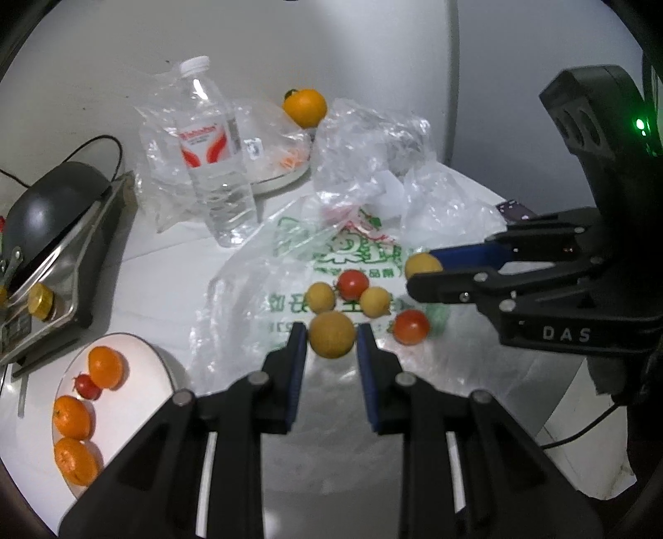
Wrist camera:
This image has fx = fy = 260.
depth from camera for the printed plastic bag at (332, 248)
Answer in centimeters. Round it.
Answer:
27 centimeters
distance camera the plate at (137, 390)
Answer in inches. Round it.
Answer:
6 inches
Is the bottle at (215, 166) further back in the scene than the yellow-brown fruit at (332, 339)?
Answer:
yes
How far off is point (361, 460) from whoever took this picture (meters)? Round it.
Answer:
0.13 meters
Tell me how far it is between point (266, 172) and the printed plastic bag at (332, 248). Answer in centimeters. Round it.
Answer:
17 centimeters
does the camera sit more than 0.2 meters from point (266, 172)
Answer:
yes
